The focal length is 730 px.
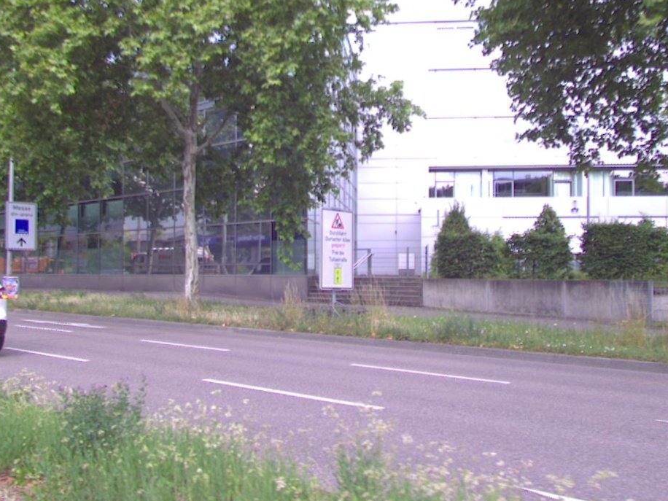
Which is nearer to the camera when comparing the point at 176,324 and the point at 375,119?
the point at 375,119

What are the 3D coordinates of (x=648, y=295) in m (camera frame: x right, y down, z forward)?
(9.63, 1.35, 22.09)

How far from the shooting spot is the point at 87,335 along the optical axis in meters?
18.8

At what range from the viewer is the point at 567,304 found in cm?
2386

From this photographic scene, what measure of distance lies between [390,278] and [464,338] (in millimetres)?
3503

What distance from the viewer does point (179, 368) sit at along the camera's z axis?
11554 mm

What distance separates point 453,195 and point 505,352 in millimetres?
42676

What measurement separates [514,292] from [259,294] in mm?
13138

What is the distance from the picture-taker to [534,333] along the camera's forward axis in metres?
13.3

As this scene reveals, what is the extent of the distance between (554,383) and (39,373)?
24.3 ft

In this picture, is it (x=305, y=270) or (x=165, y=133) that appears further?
(x=305, y=270)

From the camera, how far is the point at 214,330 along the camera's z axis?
19094mm

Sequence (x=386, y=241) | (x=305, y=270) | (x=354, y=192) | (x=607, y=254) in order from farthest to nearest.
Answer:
(x=305, y=270)
(x=607, y=254)
(x=354, y=192)
(x=386, y=241)

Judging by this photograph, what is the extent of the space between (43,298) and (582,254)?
1860 centimetres

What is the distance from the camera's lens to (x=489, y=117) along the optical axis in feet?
177

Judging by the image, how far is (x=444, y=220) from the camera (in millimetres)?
48134

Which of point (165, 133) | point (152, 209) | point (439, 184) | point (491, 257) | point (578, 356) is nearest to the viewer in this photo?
point (578, 356)

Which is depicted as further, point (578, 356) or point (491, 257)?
point (491, 257)

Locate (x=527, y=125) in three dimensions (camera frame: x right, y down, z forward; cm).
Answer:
(1452, -907, 5420)

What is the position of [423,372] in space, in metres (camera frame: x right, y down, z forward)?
(1.43, 1.89, 11.61)

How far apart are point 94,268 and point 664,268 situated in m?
50.5

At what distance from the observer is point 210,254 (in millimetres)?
61402

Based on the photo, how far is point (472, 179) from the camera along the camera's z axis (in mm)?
55234
